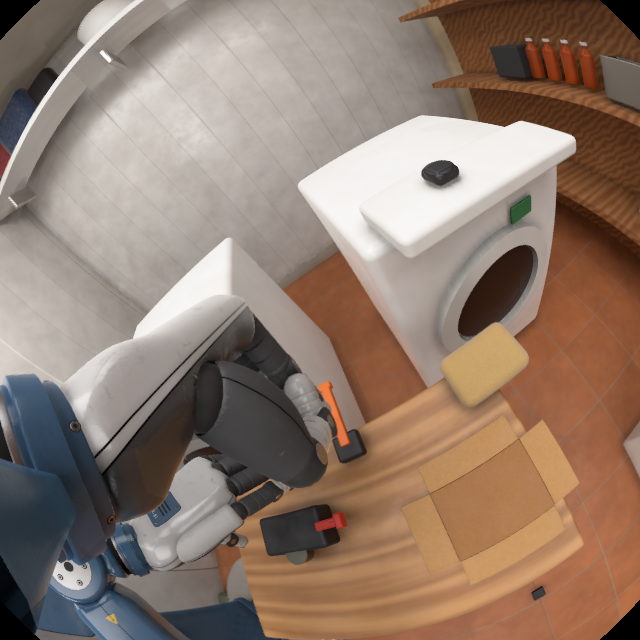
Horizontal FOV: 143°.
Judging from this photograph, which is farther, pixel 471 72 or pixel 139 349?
pixel 471 72

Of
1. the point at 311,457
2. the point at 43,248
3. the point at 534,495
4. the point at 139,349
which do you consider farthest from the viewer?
the point at 43,248

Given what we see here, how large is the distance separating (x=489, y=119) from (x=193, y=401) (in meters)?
2.175

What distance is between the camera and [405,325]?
618mm

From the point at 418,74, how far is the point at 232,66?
4.113 ft

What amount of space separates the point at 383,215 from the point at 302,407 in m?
0.351

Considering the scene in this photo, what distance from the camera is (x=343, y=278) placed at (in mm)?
1761

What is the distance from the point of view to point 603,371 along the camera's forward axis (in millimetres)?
594

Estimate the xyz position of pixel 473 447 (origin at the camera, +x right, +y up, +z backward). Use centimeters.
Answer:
(23.4, -19.4, -30.8)

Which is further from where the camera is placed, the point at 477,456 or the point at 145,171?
the point at 145,171

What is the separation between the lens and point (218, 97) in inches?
39.96

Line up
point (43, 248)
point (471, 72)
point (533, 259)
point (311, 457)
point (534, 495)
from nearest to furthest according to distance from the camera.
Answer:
point (311, 457) → point (534, 495) → point (533, 259) → point (471, 72) → point (43, 248)

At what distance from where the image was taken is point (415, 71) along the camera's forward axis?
43.32 inches

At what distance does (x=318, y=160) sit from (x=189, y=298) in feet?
4.167

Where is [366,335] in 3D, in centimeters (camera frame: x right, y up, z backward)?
(25.7, -8.6, -140.1)

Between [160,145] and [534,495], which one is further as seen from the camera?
[160,145]

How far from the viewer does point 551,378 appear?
75.0 cm

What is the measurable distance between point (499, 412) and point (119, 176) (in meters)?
2.050

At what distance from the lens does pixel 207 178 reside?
134.4cm

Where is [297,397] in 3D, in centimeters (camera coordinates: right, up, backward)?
(-1.6, -5.4, -17.3)

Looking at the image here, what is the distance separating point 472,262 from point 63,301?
207.3cm

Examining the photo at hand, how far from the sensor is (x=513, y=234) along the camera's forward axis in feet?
1.538

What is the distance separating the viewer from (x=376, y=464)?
37.5 centimetres
